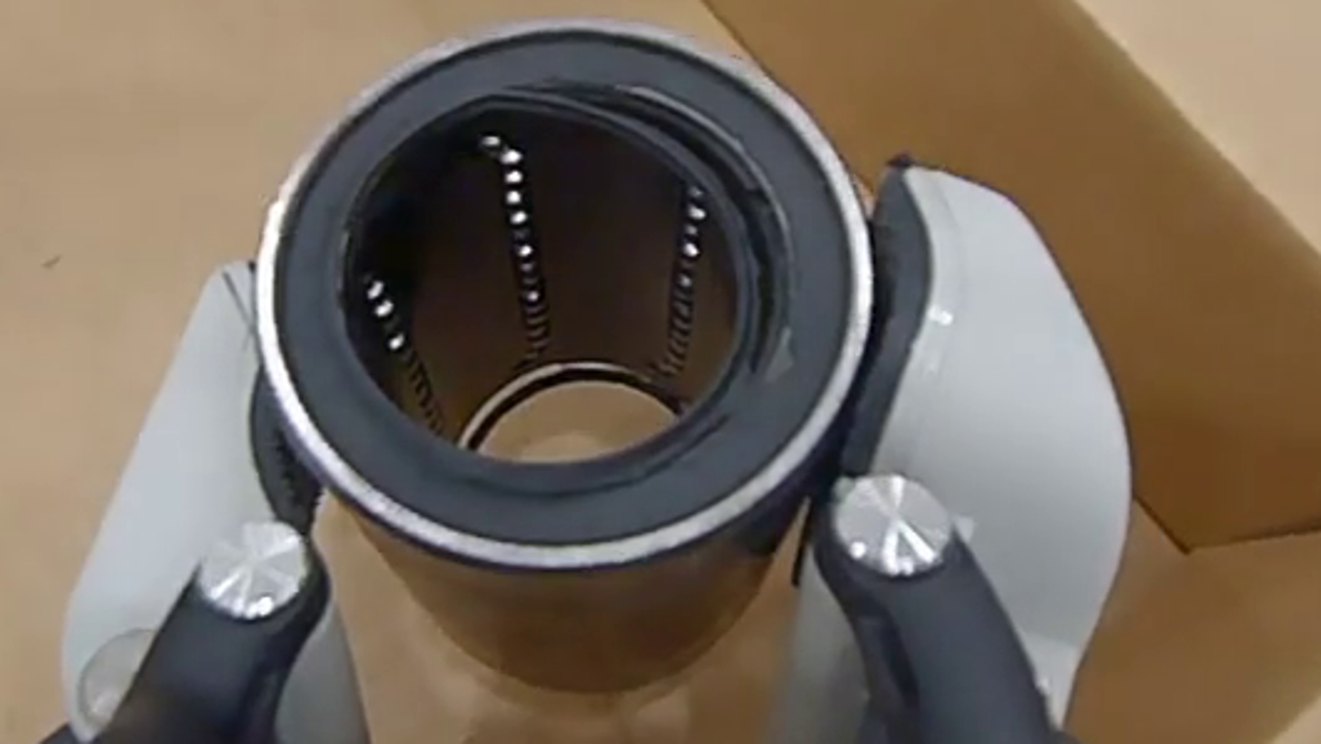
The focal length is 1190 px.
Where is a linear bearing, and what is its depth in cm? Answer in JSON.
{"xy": [583, 558], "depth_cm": 9.3}
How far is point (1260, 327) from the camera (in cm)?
14.1
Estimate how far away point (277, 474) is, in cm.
10.1
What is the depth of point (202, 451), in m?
0.100
